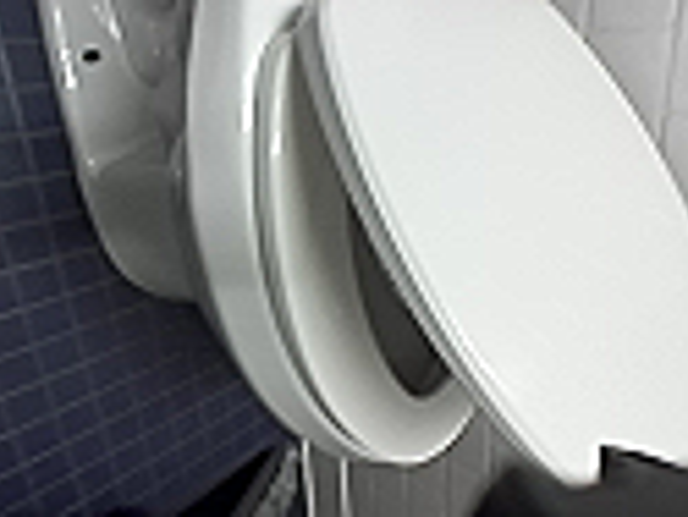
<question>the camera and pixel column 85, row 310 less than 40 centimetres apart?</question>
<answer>No</answer>
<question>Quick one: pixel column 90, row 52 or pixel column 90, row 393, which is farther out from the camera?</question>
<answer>Pixel column 90, row 393</answer>
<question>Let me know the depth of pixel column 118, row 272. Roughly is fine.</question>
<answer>About 68 centimetres</answer>
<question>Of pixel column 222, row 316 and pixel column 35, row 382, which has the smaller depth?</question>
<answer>Pixel column 222, row 316</answer>
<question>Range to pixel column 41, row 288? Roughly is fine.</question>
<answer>About 61 centimetres</answer>
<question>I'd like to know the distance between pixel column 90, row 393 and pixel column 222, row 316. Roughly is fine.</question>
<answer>About 45 centimetres</answer>
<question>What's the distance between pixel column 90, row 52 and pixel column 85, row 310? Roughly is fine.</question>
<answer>About 33 centimetres</answer>
